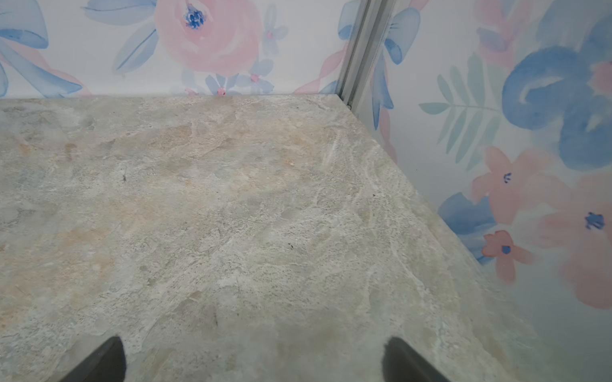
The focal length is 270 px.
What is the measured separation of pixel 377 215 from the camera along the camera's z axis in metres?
0.284

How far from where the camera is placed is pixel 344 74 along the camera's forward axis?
0.471 m

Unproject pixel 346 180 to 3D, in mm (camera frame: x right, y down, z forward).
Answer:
(41, -11, 312)

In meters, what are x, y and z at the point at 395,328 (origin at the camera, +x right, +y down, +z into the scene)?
(0.062, 0.093, 0.207)

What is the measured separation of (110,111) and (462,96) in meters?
0.417

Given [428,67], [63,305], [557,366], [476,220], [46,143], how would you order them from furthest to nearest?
1. [428,67]
2. [476,220]
3. [46,143]
4. [557,366]
5. [63,305]

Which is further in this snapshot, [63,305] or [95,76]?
[95,76]

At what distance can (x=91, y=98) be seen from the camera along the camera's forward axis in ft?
1.035

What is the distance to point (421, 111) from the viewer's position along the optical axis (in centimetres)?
38.8

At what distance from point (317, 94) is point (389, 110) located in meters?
0.126

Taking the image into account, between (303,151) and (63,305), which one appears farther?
(303,151)

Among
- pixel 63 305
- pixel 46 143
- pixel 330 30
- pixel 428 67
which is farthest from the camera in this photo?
pixel 330 30

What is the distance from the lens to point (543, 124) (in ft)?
0.910

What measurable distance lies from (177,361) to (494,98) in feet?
1.167

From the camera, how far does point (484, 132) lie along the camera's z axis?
12.65 inches

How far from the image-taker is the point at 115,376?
0.214ft

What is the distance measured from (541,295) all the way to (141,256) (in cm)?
35.1

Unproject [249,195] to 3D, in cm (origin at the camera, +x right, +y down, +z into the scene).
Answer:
(-5.8, 0.5, 26.2)

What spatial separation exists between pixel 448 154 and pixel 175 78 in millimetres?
382

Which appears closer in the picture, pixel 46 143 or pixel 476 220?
pixel 46 143

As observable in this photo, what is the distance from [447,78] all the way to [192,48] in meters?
0.330

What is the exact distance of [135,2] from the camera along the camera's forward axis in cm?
31.1

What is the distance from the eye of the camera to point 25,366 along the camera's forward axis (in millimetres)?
126
